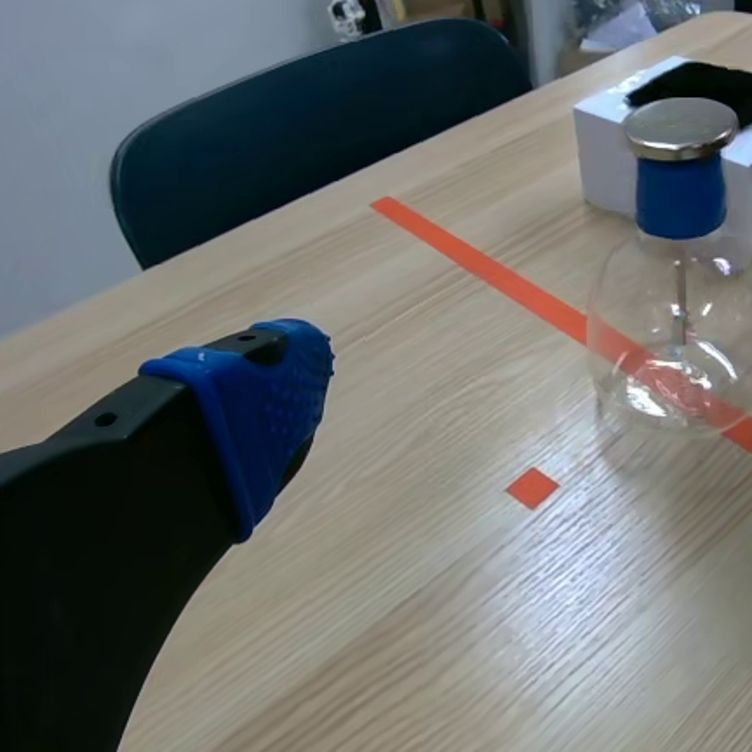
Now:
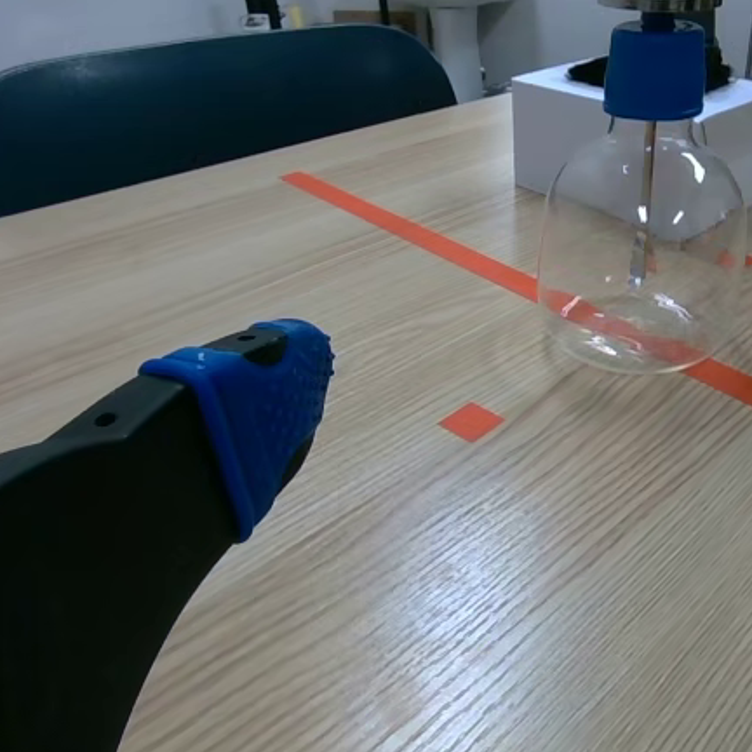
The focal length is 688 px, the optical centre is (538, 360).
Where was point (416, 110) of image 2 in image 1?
[494, 103]
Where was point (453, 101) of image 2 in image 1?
[529, 87]
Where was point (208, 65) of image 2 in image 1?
[299, 92]
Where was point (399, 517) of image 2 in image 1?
[473, 583]
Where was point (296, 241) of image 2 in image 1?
[387, 284]
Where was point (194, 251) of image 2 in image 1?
[303, 300]
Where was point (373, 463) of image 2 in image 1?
[453, 530]
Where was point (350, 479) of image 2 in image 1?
[435, 546]
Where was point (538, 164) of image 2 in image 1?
[603, 184]
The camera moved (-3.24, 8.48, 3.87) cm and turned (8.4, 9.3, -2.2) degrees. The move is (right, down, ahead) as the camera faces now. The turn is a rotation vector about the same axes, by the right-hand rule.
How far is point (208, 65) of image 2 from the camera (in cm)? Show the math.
Same point in image 1: (299, 92)
Lens distortion: small
Without the rotation = (299, 92) rotated by (-8.4, -9.3, 2.2) degrees = (189, 177)
Shift in y = 177 − 65 = 112 px
Pixels from centre = 177 − 360 = -183 px
Depth = (focal length × move down − pixels from centre × move ahead) ÷ shift = (688 × 8.48 − (-183) × 3.87) ÷ 112 = (5834.24 − (-708.21)) ÷ 112 = 6542.45 ÷ 112 = 58.4 cm
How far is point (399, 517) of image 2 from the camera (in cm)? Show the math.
Same point in image 1: (473, 583)
Lens distortion: small
Without the rotation = (473, 583) rotated by (-8.4, -9.3, 2.2) degrees = (338, 705)
Shift in y = 705 − 517 = 188 px
Pixels from centre = 705 − 360 = 345 px
Depth = (focal length × move down − pixels from centre × move ahead) ÷ shift = (688 × 8.48 − 345 × 3.87) ÷ 188 = (5834.24 − 1335.15) ÷ 188 = 4499.09 ÷ 188 = 23.9 cm
